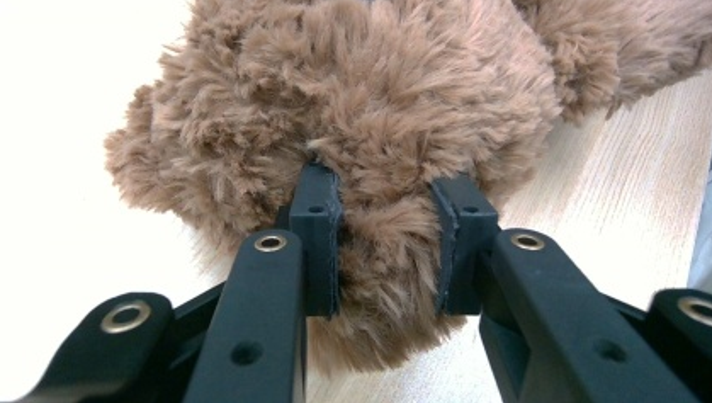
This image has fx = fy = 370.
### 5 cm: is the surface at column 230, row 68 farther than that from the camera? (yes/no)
Yes

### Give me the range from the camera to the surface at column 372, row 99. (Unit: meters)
0.100 m

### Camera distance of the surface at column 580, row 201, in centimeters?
18.2 cm

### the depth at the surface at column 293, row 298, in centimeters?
6.2 cm

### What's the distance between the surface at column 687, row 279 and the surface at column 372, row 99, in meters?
0.167 m

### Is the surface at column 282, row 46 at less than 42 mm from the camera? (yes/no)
No

